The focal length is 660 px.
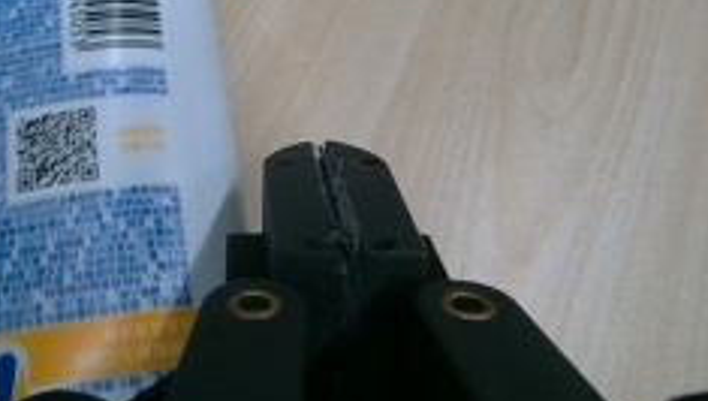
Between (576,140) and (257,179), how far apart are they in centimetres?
7.8

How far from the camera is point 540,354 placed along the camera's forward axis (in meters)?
0.07

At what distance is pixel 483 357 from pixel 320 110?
0.09m

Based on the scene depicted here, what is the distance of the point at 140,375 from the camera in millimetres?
93

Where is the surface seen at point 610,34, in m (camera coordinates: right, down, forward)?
(0.066, -0.044, 0.179)

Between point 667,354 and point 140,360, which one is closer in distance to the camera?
point 140,360

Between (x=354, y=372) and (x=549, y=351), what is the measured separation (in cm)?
2.4

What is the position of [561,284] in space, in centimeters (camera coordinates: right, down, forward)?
(4.3, 1.7, 14.7)

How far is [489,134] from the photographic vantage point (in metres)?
0.16

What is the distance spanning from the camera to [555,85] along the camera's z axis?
168mm

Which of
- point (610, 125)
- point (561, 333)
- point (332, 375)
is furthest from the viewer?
point (610, 125)

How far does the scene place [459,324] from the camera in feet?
0.23

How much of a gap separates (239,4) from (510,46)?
0.226 feet

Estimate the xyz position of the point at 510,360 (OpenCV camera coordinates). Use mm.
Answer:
(14, 15, 66)

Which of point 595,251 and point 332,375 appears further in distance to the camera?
point 595,251

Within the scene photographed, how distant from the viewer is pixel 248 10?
0.15 metres

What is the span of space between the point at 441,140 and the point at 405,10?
0.120ft

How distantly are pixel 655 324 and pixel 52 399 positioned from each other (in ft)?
0.42

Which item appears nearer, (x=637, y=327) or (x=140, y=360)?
(x=140, y=360)

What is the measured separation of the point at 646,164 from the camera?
16.5cm

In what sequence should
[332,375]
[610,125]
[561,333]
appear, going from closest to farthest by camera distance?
1. [332,375]
2. [561,333]
3. [610,125]

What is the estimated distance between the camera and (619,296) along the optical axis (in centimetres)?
15.0

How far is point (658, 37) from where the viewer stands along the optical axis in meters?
0.18
